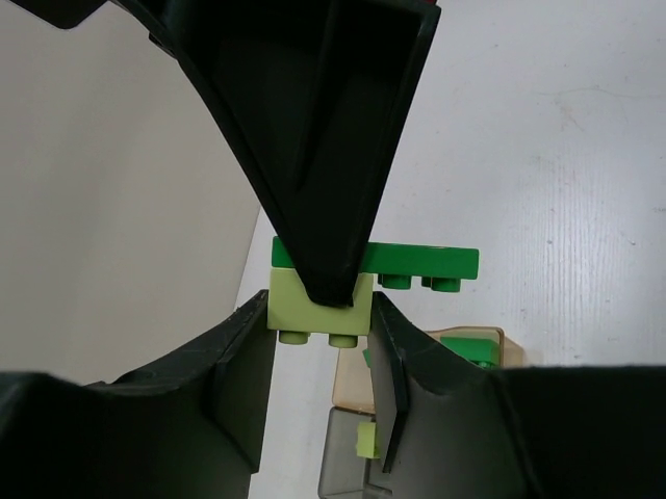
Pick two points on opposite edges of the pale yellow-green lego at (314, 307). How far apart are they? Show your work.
Real size ≈ 3.1 cm
Opposite edges: (269, 304), (370, 311)
Size in the image = √((370 − 269)² + (311 − 304)²) = 101 px
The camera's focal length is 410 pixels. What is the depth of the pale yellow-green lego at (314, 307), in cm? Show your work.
Distance from the camera = focal length × real size / size in the image = 410 × 3.1 / 101 = 12.6 cm
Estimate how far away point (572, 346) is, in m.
0.334
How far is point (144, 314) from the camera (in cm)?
52.9
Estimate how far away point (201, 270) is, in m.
0.598
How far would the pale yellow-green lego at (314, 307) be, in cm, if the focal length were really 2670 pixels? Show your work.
Distance from the camera = focal length × real size / size in the image = 2670 × 3.1 / 101 = 82.0 cm
